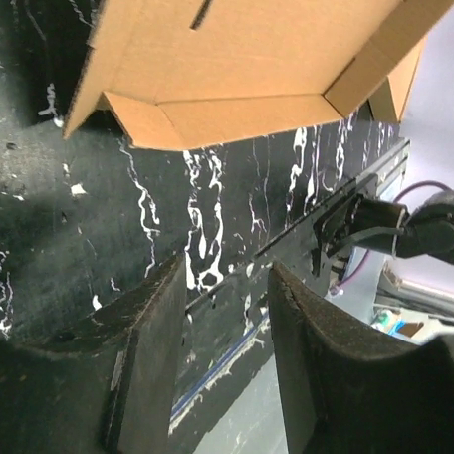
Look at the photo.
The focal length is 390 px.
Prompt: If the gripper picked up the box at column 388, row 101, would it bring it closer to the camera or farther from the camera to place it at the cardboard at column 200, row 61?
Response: Closer.

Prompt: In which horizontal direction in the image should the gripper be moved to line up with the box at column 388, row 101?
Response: Right.

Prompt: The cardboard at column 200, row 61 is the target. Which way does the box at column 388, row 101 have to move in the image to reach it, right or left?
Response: Left.

